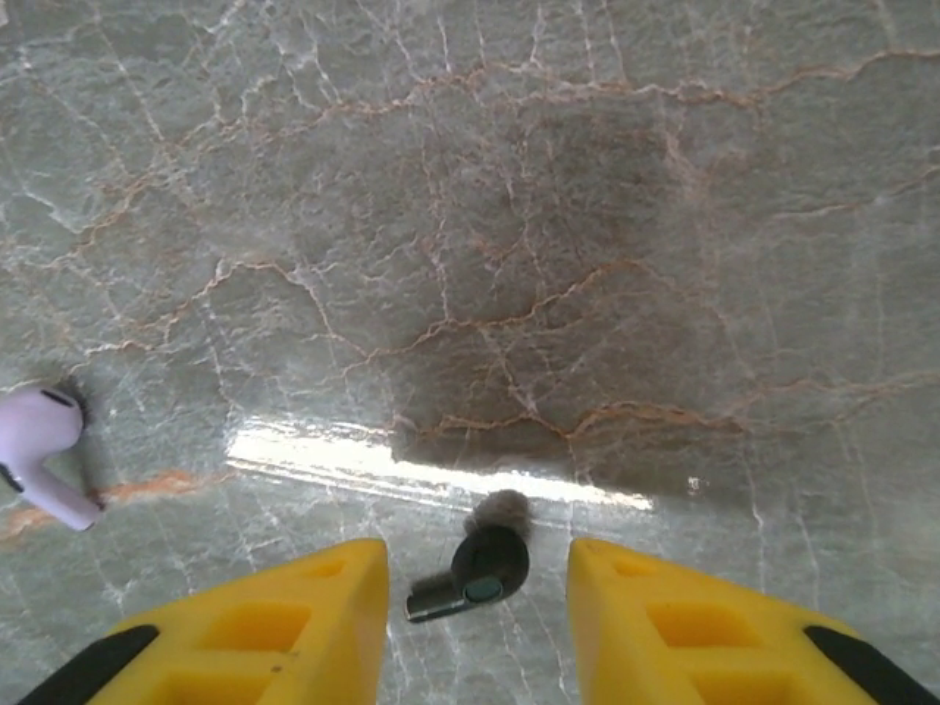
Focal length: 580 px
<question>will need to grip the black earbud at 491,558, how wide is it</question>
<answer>My estimate is 1.1 centimeters.</answer>
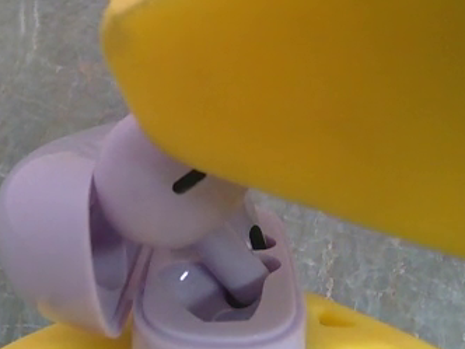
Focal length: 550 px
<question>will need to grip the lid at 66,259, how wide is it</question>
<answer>My estimate is 1.3 centimeters.</answer>
